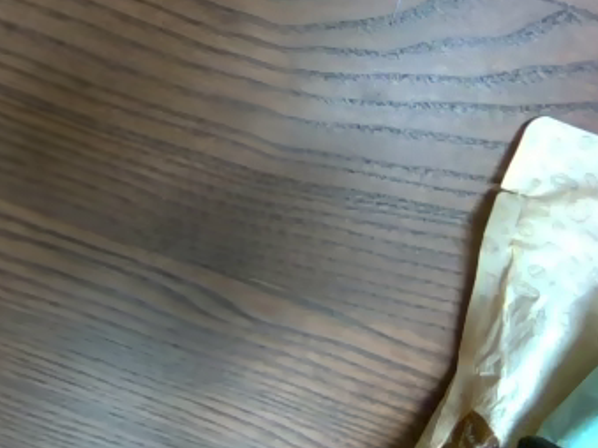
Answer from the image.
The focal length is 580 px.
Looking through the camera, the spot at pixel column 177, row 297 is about 21 cm away.
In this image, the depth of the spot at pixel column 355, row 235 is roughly 21 cm.
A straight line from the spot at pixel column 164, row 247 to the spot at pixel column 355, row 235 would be 7 cm long.
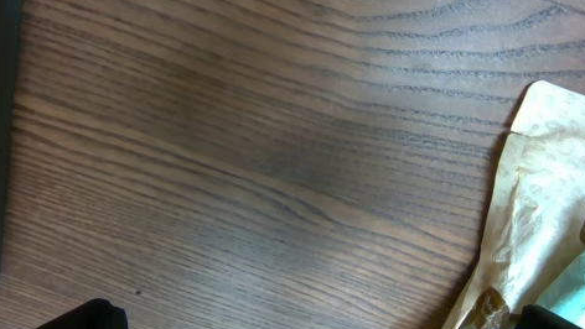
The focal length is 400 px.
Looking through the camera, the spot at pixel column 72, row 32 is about 21 cm away.
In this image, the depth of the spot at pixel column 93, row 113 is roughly 22 cm.
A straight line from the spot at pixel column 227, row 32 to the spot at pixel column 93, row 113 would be 8 cm long.
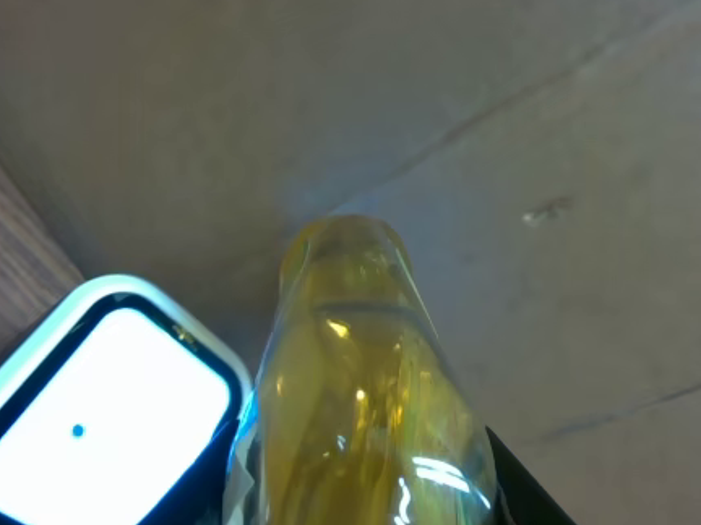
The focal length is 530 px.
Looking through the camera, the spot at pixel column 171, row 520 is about 6 cm away.
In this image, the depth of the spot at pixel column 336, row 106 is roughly 23 cm.
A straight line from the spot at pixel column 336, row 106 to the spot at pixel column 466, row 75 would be 6 cm long.
